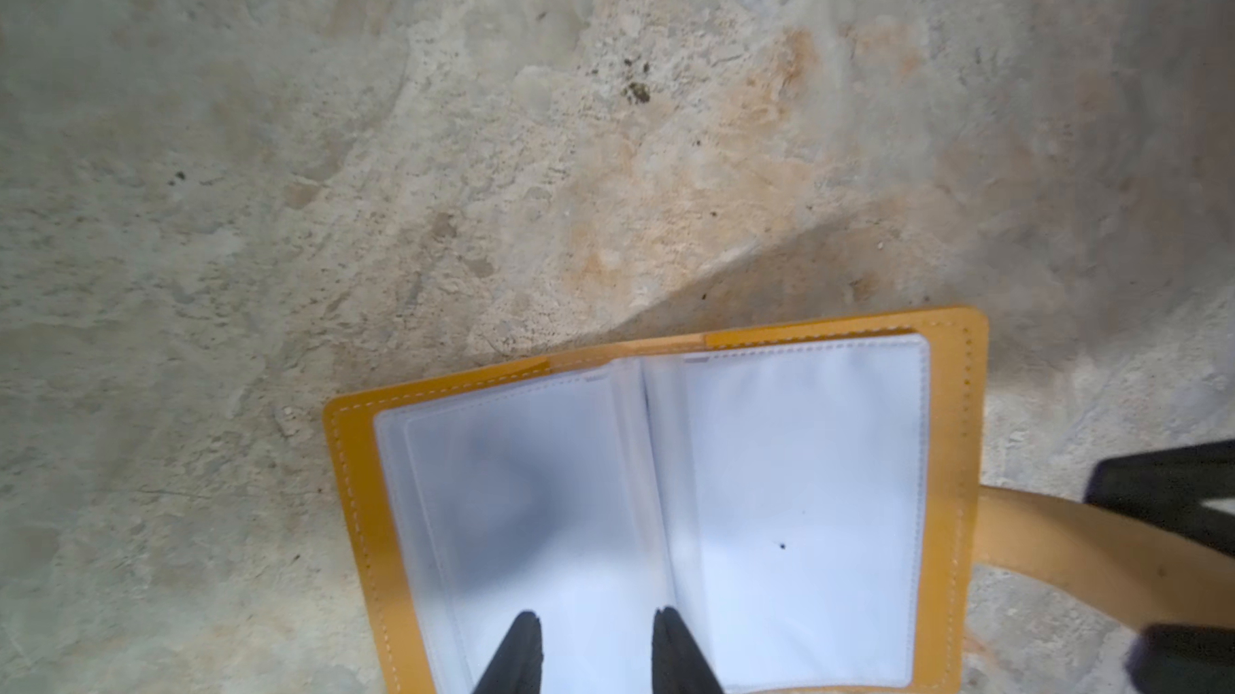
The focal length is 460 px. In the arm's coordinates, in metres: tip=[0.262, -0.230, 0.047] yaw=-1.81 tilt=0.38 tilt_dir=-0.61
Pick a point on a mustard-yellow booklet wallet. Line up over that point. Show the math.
Mustard-yellow booklet wallet: at (738, 477)
Where the gripper would land: (583, 549)
Offset right in the picture ≈ 0.043 m
Offset up in the picture ≈ 0.018 m
Picture right, in the arm's axes = (cos(yaw), sin(yaw)) = (cos(-1.81), sin(-1.81)) = (-0.237, -0.972)
Picture up, in the arm's axes = (-sin(yaw), cos(yaw)) = (0.972, -0.237)
Move = offset right × picture right + offset up × picture up = 0.043 × (-0.237, -0.972) + 0.018 × (0.972, -0.237) = (0.007, -0.046) m
Target = tip + move = (0.262, -0.230) + (0.007, -0.046) = (0.269, -0.276) m
Distance to move = √(0.007² + (-0.046)²) = 0.047 m
Lined up before moving (within 0.02 m)? 0.047 ≥ 0.02, so no
